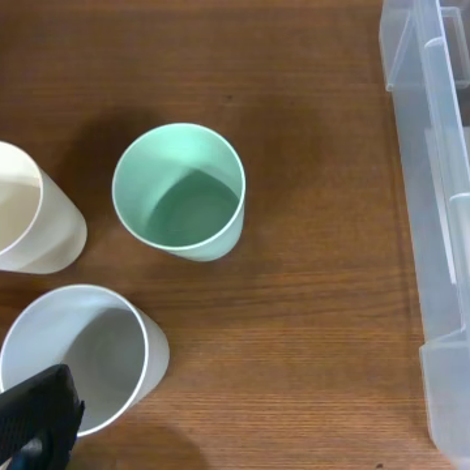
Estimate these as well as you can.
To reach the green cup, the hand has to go left.
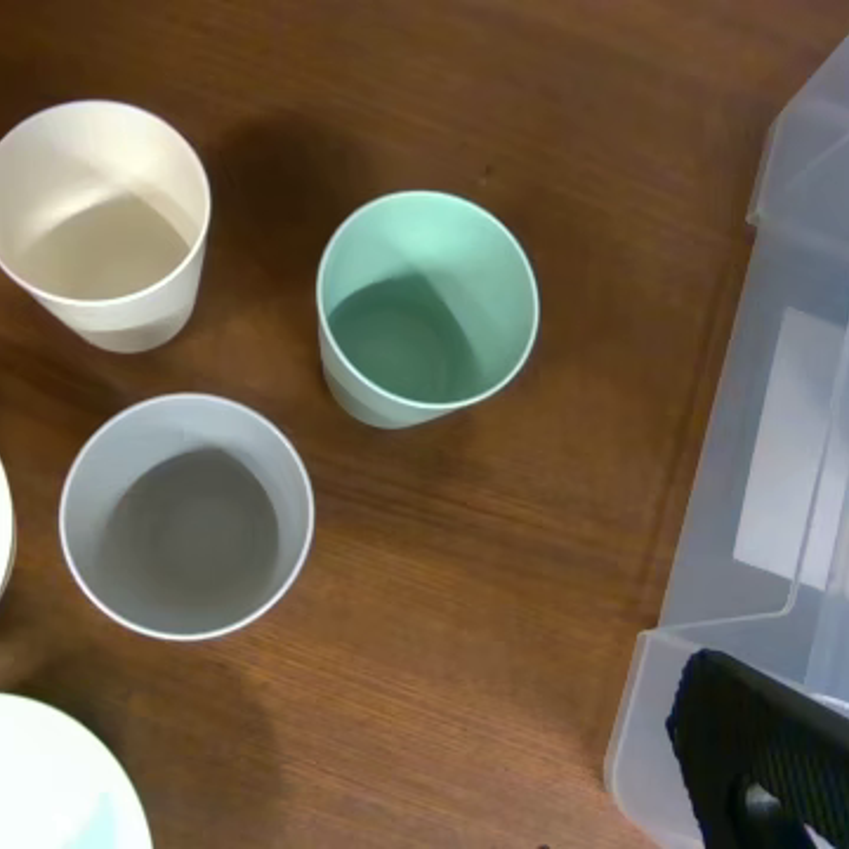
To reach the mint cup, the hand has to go right.
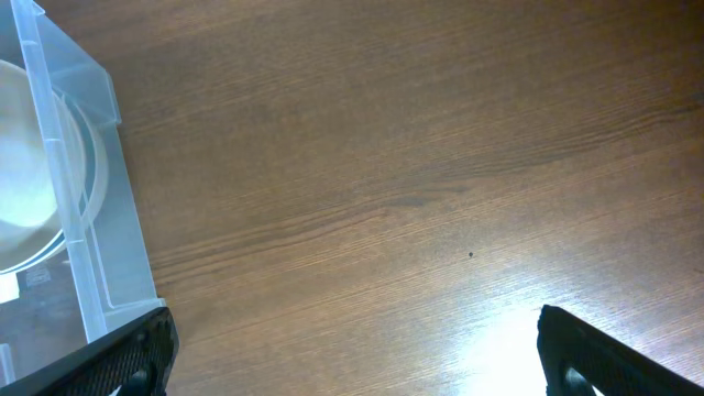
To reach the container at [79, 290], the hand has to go left.
